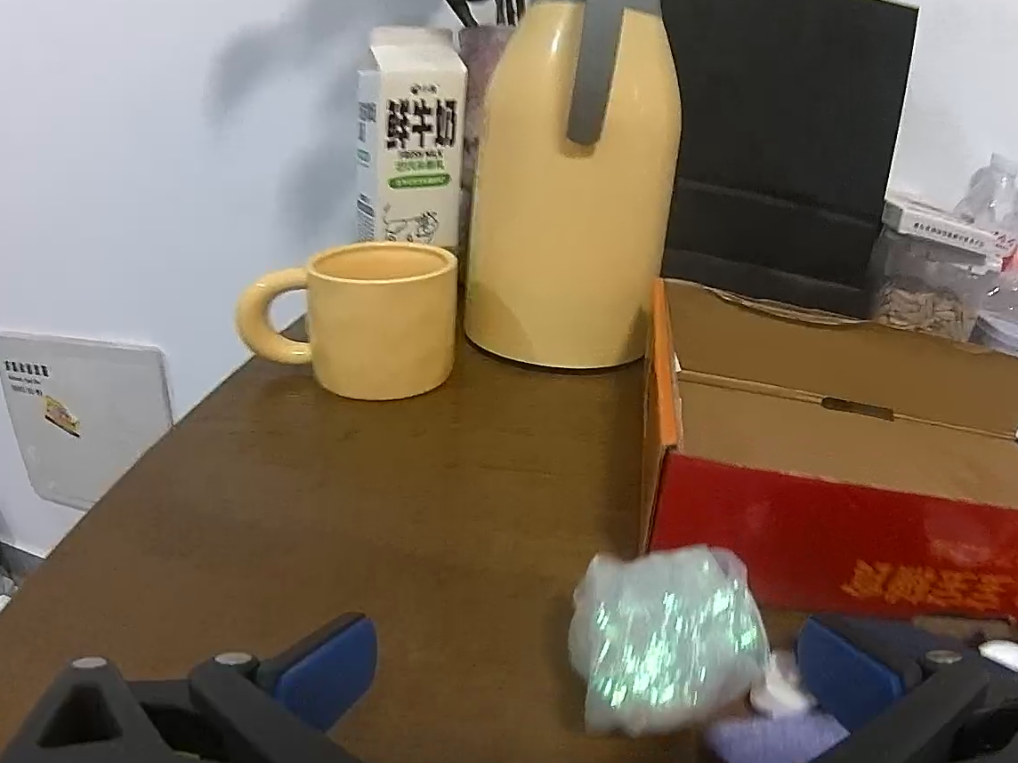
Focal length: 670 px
Depth of the yellow jug near (580,103) from the viewer? Use cm.
=> About 33.9 cm from the camera.
Could you tell me the width of the shimmering plastic bag near (664,632)? Use cm.
=> About 5.9 cm, judging by the image.
